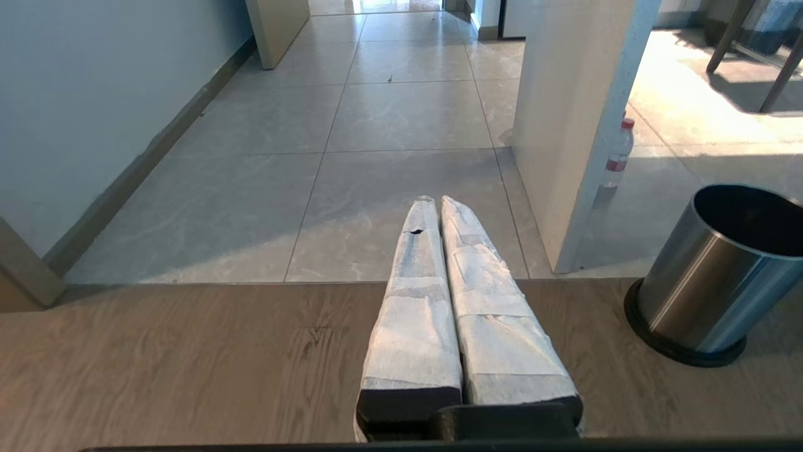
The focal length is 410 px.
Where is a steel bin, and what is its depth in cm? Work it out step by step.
Position in the image: (716, 277)
Opposite edges: (665, 356), (777, 194)
Apparent size = √((777 − 665)² + (356 − 194)²) = 197 px
Physical size ≈ 36.5 cm
Distance = focal length × physical size / apparent size = 410 × 36.5 / 197 = 76.0 cm
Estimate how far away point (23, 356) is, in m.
0.892
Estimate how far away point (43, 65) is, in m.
1.032
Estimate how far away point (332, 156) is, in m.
1.463
